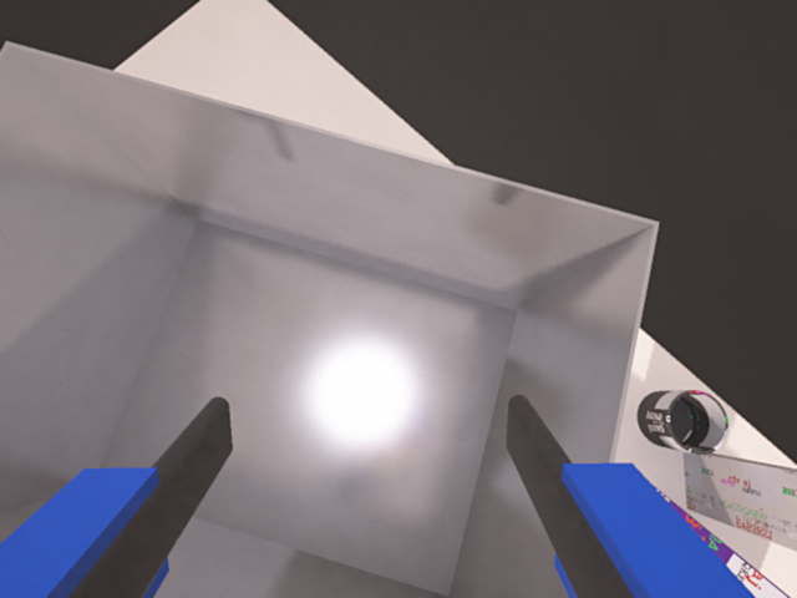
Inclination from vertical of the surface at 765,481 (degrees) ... 0
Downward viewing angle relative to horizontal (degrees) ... 79
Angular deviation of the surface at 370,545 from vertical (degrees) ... 90
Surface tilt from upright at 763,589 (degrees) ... 90
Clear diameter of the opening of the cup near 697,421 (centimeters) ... 4.9
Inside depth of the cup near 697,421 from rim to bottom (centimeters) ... 4.5
